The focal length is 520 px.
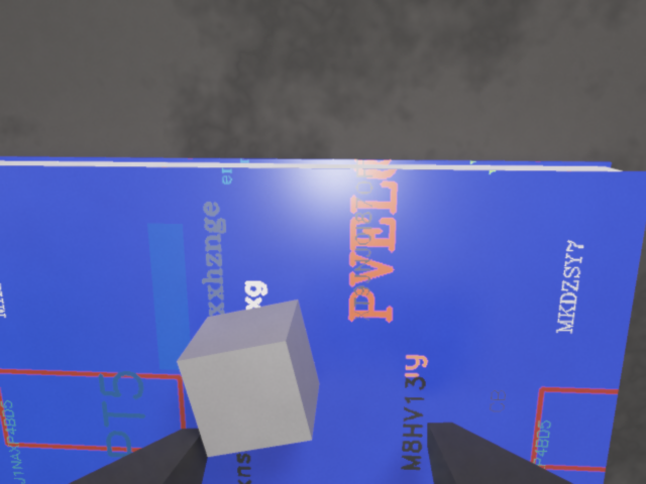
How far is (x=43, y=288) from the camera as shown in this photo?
17.4 centimetres

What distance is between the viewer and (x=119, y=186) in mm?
164

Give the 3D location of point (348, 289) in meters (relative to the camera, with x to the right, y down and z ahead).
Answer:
(0.008, 0.015, 0.168)

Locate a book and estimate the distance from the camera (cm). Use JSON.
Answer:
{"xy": [370, 282], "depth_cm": 16.7}

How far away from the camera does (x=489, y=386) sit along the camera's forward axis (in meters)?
0.173

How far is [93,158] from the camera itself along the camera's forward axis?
189 mm

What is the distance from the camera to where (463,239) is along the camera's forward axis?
16.1 centimetres

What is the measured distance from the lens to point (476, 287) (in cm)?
16.5

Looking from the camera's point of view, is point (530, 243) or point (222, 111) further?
point (222, 111)

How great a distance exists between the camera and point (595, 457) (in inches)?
7.00

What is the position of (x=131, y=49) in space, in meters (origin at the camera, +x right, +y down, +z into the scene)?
(-0.065, -0.066, 0.180)

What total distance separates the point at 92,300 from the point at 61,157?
0.055 meters

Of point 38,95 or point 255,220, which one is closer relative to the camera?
point 255,220

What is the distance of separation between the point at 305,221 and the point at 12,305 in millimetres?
104

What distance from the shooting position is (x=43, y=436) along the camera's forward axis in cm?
18.9

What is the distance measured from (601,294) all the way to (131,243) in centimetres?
14.9

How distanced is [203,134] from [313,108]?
0.131ft

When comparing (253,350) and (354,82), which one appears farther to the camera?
(354,82)

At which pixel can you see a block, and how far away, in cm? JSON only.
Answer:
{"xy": [251, 379], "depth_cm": 14.3}
